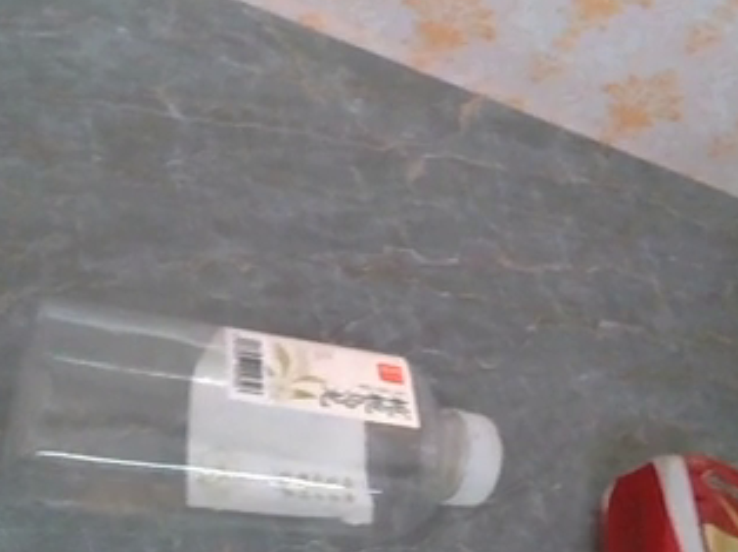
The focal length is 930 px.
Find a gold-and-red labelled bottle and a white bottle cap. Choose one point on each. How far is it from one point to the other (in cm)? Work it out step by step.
Gold-and-red labelled bottle: at (689, 522), depth ≈ 39.1 cm
White bottle cap: at (480, 449), depth ≈ 38.3 cm
Difference in the image plane ≈ 9.6 cm
Depth difference = 39.1 - 38.3 = 0.8 cm
Total distance = √(difference in the image plane² + depth difference²) = √(9.6² + 0.8²) = 9.6 cm
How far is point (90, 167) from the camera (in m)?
0.42
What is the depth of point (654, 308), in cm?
54.9
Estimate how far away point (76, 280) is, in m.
0.39
